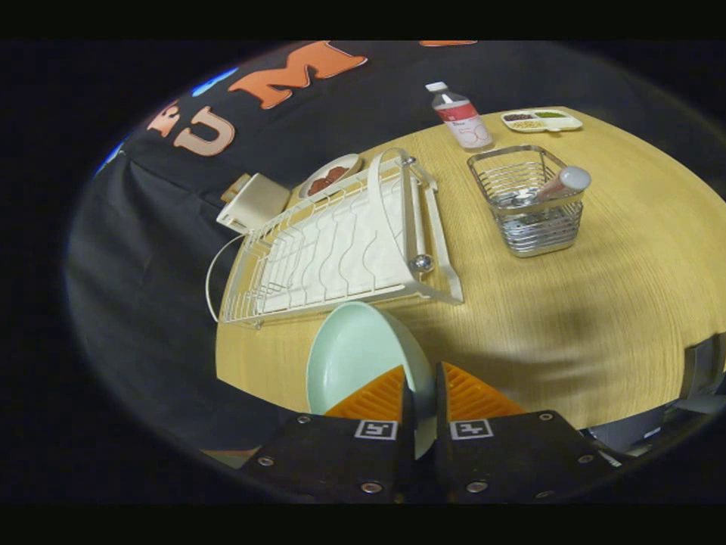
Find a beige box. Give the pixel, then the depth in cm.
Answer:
(253, 203), 59.6 cm

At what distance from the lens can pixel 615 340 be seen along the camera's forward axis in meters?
0.118

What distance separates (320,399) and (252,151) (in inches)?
30.86

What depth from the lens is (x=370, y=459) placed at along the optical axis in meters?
0.053

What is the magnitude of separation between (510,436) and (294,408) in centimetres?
37.5

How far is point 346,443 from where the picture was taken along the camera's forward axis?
62 mm

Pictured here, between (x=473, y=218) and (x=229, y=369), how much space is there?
666mm

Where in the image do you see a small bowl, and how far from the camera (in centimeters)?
(329,175), 56.6 centimeters

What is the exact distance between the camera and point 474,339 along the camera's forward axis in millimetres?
215

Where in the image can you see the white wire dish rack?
(335, 246)

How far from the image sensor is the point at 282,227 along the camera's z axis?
605mm

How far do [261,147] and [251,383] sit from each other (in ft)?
2.369

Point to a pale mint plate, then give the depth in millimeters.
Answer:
[353,356], 220 millimeters

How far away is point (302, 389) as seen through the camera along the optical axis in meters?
0.338

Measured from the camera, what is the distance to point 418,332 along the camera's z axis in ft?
0.848

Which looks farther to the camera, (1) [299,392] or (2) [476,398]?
(1) [299,392]

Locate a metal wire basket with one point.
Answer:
(531, 203)

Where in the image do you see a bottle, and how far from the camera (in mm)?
(463, 117), 287 mm

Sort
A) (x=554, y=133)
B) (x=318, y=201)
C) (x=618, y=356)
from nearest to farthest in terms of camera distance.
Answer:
(x=618, y=356), (x=554, y=133), (x=318, y=201)

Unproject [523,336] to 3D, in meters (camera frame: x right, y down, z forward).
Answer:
(0.143, 0.067, 0.183)

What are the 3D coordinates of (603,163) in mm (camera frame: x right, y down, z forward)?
(300, -177, 175)

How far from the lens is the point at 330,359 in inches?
9.45

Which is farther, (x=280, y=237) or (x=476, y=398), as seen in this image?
(x=280, y=237)
